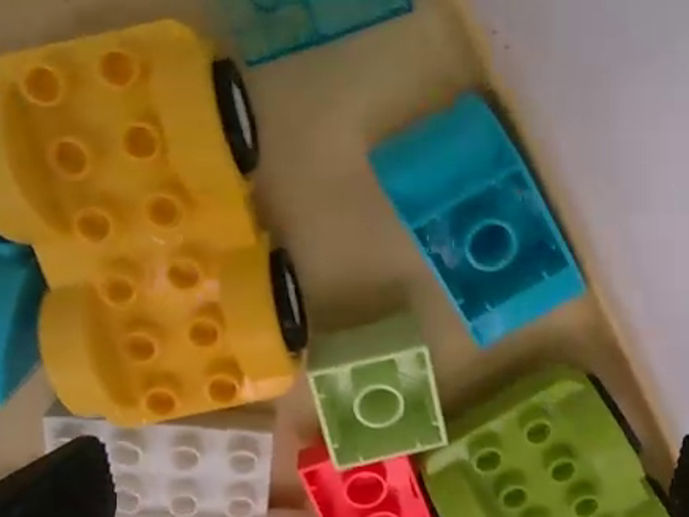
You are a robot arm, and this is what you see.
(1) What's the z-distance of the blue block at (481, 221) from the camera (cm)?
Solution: approx. 15.1 centimetres
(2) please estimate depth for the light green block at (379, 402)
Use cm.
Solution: approx. 16.9 centimetres
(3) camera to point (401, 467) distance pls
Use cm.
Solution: approx. 18.5 centimetres
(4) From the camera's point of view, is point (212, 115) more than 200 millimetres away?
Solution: no
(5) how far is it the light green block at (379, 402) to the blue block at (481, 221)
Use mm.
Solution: approx. 57 millimetres
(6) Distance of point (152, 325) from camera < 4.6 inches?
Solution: no
